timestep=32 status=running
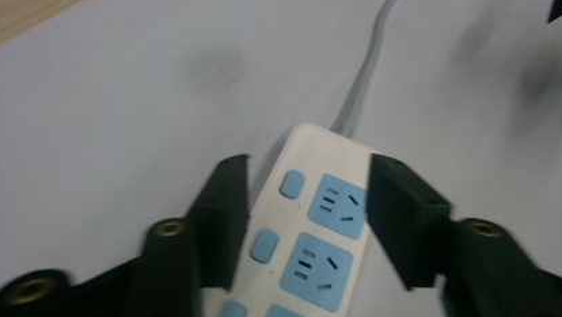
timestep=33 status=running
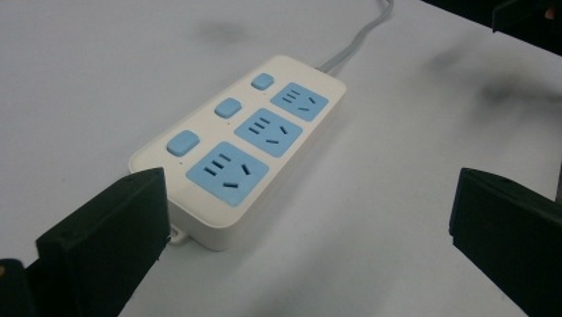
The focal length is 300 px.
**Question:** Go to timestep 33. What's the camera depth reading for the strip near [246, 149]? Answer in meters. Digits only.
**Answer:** 0.178

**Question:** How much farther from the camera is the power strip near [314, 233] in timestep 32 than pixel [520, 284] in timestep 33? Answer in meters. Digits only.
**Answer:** 0.109

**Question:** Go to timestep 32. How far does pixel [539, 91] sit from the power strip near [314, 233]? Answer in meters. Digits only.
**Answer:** 0.280

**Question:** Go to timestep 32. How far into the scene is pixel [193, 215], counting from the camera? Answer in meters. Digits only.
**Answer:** 0.072

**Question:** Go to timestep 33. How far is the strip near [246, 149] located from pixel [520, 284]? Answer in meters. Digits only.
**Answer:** 0.139

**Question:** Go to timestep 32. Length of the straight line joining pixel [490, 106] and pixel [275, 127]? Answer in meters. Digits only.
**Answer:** 0.204

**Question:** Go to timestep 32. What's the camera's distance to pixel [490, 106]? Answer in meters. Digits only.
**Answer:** 0.271

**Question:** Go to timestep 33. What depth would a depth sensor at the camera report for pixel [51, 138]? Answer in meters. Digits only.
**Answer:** 0.195

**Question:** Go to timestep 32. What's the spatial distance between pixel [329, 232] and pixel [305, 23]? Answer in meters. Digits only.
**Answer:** 0.220

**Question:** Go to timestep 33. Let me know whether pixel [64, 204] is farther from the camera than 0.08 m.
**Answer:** Yes.

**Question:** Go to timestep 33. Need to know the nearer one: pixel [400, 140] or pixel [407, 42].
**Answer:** pixel [400, 140]

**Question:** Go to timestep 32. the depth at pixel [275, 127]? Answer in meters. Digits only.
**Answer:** 0.240

